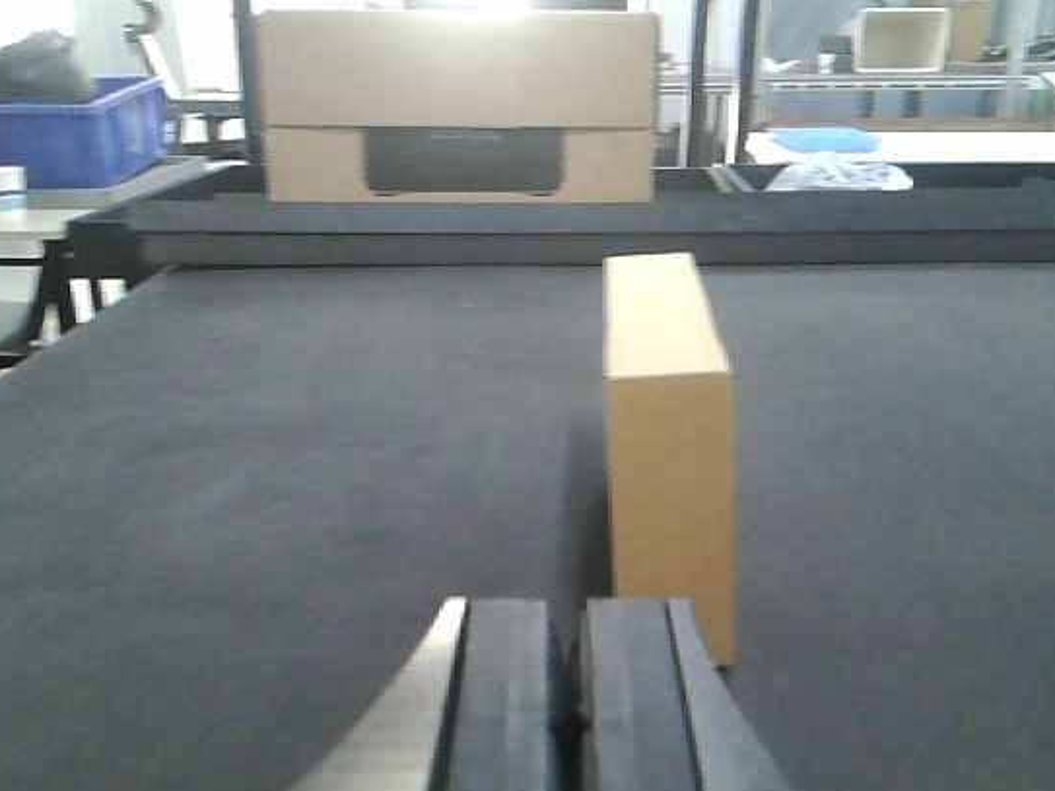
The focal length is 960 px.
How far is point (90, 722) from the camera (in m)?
0.423
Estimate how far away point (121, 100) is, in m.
1.993
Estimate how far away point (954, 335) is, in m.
0.913
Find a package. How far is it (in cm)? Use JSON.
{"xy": [669, 372], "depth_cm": 38.4}
